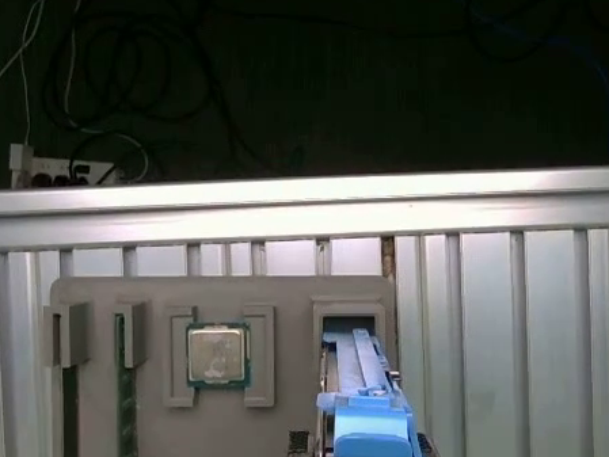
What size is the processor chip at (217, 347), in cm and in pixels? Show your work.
Physical size ≈ 3.6 cm
Edges: (217, 324), (217, 385)
Size in the image = 385 − 324 = 61 px
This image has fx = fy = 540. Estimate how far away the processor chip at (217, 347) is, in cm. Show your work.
Depth = focal length × physical size ÷ size in the image = 540 × 3.6 ÷ 61 = 31.9 cm
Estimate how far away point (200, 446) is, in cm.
32.3
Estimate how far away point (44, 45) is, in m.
1.159
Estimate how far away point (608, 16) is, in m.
1.158
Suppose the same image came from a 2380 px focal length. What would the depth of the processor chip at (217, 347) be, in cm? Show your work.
Depth = focal length × physical size ÷ size in the image = 2380 × 3.6 ÷ 61 = 140.5 cm
